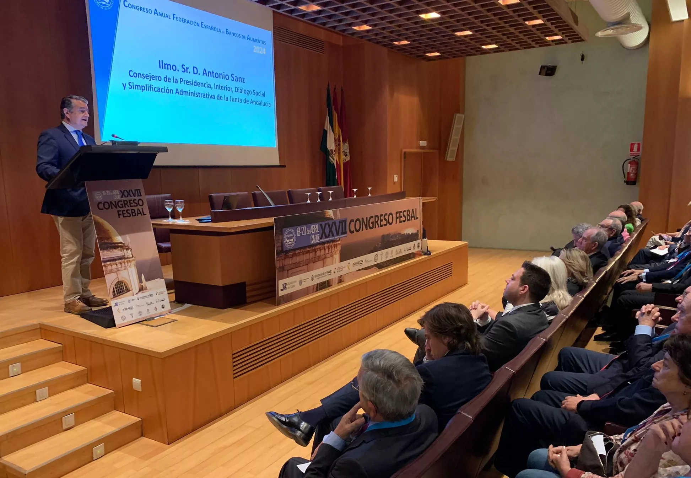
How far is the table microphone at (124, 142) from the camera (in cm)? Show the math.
Edges: (111, 135), (138, 144)
Real size parallel to the image plane ≈ 18.2 cm
Size in the image = √((138 - 111)² + (144 - 135)²) = 28 px
Focal length ≈ 490 px
Depth = focal length × real size / size in the image = 490 × 18.2 / 28 = 318.5 cm
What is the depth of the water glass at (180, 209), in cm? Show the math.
Edges: (177, 199), (183, 222)
Real size parallel to the image plane ≈ 17.8 cm
Size in the image = √((183 - 177)² + (222 - 199)²) = 24 px
Depth = focal length × real size / size in the image = 490 × 17.8 / 24 = 363.4 cm
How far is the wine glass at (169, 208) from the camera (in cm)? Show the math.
Edges: (169, 199), (169, 222)
Real size parallel to the image plane ≈ 16.1 cm
Size in the image = 222 - 199 = 23 px
Depth = focal length × real size / size in the image = 490 × 16.1 / 23 = 343.0 cm
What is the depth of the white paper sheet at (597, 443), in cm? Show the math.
Edges: (596, 433), (600, 455)
Real size parallel to the image plane ≈ 7.9 cm
Size in the image = √((600 - 596)² + (455 - 433)²) = 22 px
Depth = focal length × real size / size in the image = 490 × 7.9 / 22 = 176.0 cm
